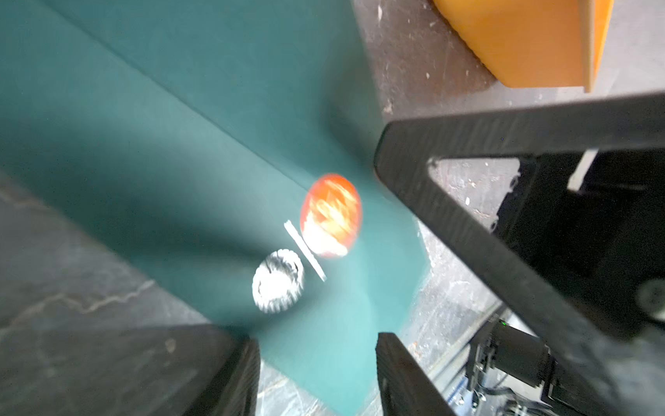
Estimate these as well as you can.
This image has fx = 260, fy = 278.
**Question:** Judging by depth only, is the spot at (120, 256) nearer to the viewer than the spot at (389, 372)?
**Answer:** yes

**Question:** Find the distance between the spot at (341, 240) and the spot at (265, 81).
**Answer:** 7.1 centimeters

**Question:** is the spot at (341, 240) closer than 20 centimeters to the camera
**Answer:** yes

**Question:** Let me know the depth of the spot at (59, 394).
**Answer:** 5.7 centimeters

